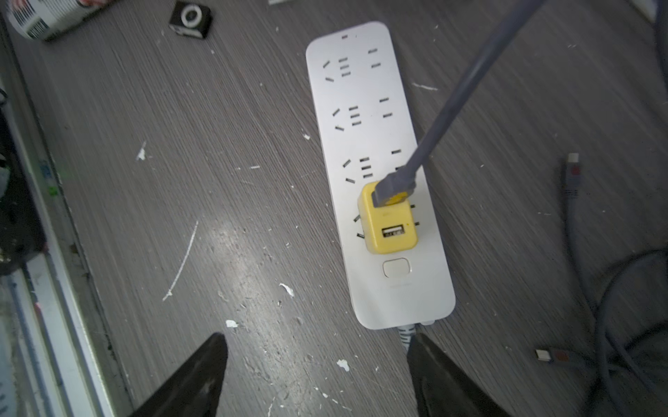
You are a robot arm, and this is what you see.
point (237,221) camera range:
221 mm
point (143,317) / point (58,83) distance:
272 mm
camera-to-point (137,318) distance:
226 mm
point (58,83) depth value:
269 mm
